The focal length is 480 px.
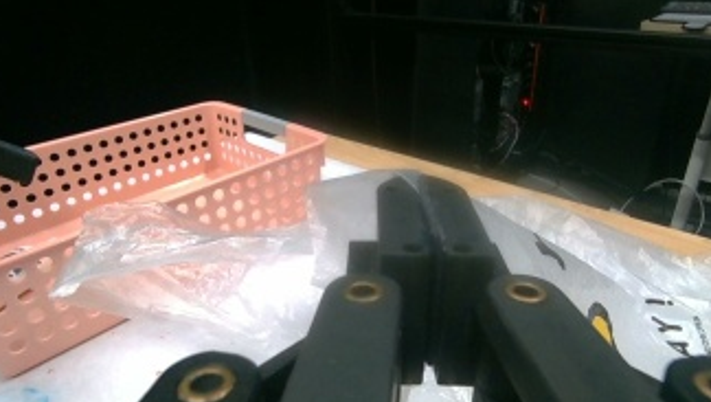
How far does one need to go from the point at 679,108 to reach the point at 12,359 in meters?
1.77

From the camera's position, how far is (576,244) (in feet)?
1.25

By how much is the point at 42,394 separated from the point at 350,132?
138.5 centimetres

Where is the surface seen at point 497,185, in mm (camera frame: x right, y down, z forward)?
(159, -17, 529)

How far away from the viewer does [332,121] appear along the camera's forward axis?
1.62 m

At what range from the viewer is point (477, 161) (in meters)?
1.98

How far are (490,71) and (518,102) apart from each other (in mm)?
205

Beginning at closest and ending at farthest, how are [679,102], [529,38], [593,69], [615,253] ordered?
[615,253] → [529,38] → [679,102] → [593,69]

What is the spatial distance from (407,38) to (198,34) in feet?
1.92

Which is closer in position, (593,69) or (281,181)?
(281,181)

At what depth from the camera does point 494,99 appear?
194.8 cm

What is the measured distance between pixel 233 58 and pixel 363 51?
39.3 centimetres

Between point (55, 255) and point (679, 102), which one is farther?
point (679, 102)

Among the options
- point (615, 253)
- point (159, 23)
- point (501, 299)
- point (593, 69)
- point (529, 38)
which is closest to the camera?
point (501, 299)

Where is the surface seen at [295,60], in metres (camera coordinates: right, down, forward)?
(-0.194, -0.459, 1.569)

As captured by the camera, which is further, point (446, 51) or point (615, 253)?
point (446, 51)

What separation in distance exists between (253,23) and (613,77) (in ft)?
4.18

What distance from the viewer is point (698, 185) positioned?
1.44 metres

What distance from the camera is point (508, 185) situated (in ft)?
1.74

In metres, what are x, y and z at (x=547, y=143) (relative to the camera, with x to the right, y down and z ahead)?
(0.830, -0.246, 2.018)

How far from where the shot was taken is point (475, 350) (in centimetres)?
8.1

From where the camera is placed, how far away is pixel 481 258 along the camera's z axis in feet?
0.26

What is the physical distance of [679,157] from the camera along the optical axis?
1.52 m
